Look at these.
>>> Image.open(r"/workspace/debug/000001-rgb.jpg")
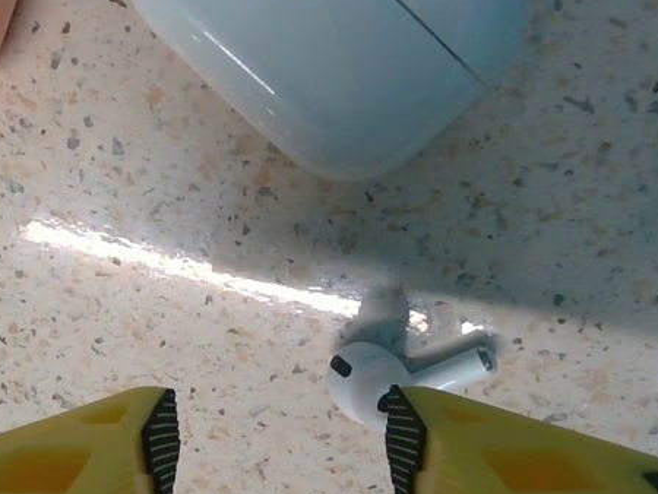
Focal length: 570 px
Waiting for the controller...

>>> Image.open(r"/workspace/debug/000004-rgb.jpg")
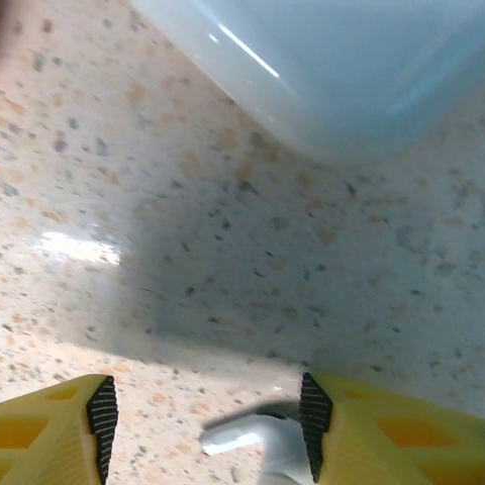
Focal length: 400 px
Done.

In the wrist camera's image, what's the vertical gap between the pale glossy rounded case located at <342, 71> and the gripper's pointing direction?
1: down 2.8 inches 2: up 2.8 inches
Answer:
2
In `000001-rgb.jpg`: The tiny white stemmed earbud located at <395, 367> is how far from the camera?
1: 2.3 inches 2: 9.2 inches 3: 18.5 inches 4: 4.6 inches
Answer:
4
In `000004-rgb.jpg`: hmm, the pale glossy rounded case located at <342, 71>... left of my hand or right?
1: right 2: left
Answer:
1
